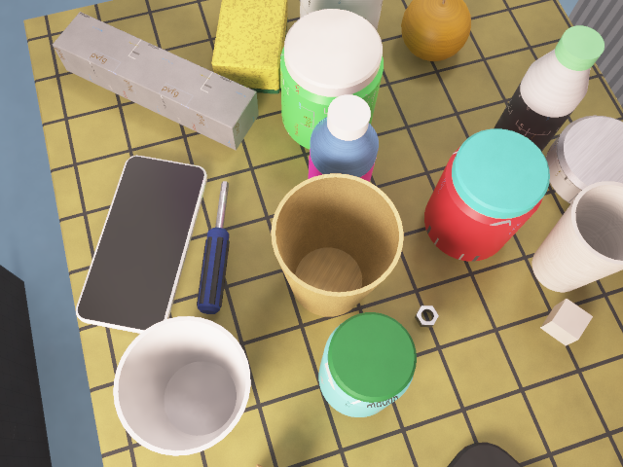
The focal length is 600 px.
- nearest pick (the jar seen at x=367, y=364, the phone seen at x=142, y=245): jar
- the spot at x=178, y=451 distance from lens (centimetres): 38
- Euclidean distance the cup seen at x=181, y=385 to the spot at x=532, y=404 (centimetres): 28
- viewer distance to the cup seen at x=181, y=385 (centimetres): 48
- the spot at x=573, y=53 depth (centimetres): 43
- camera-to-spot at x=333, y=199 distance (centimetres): 45
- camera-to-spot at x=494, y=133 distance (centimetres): 45
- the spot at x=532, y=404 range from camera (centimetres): 48
